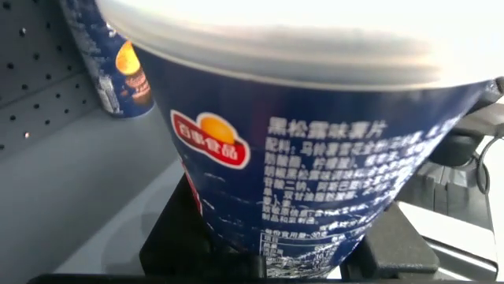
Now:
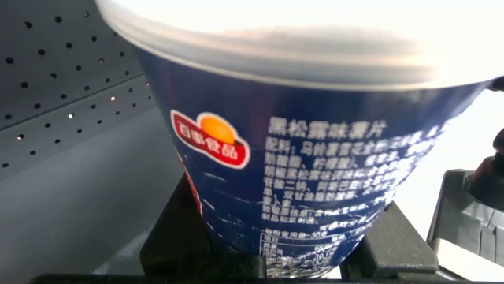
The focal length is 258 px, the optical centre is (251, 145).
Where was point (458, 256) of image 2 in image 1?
[415, 216]
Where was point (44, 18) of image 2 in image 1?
out of view
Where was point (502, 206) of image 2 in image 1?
[450, 162]
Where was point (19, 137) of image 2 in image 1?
out of view
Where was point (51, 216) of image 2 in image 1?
out of view
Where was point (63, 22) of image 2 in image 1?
out of view
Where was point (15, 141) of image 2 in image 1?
out of view
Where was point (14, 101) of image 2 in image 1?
out of view
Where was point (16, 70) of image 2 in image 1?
out of view
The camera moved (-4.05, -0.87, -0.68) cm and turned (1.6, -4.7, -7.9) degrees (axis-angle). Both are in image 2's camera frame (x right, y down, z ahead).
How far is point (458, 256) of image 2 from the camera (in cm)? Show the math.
Match in image 1: (415, 216)
Lens distortion: small
With the camera's turn undone = (415, 216) rotated by (-1.6, 4.7, 7.9) degrees = (435, 253)
Shift in x = 435 - 458 = -23 px
Pixels from centre = 435 - 251 = 184 px
Depth = (focal length · move right - pixels from centre · move ahead) / shift = (258 · (-4.05) - 184 · (-0.68)) / (-23) = (-1044.9 - (-125.12)) / (-23) = -919.78 / (-23) = 40.0 cm
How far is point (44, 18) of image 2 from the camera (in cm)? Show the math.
Match in image 1: out of view, so can't triangulate
Depth by eye ≈ 22.3 cm
